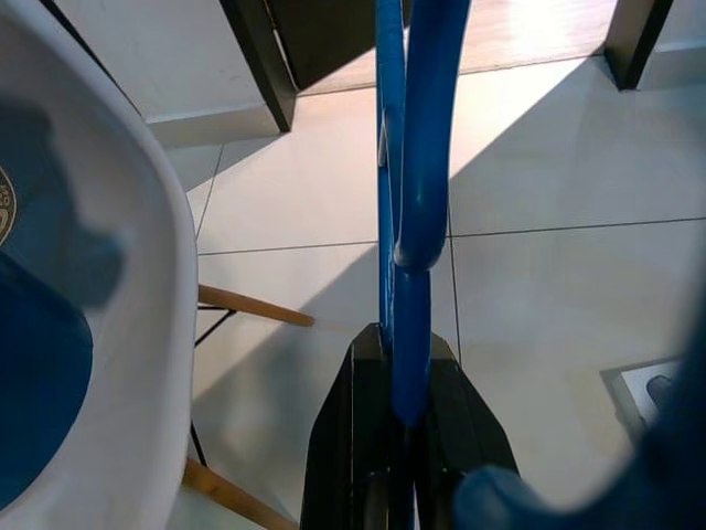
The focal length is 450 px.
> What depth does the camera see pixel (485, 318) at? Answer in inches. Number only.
30.6
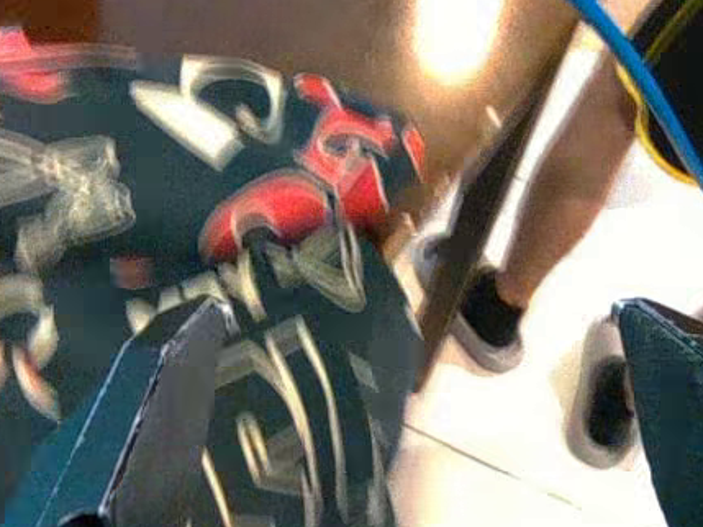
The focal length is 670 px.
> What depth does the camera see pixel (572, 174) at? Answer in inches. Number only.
32.1
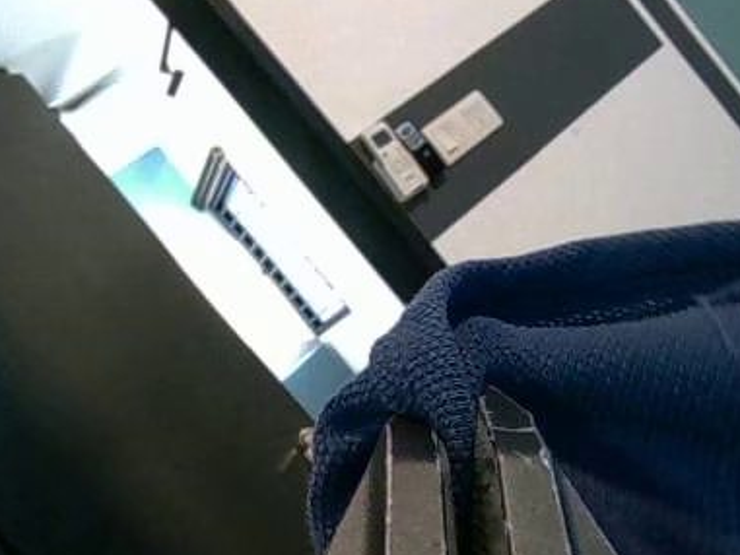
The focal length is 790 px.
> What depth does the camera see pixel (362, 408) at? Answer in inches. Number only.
4.0
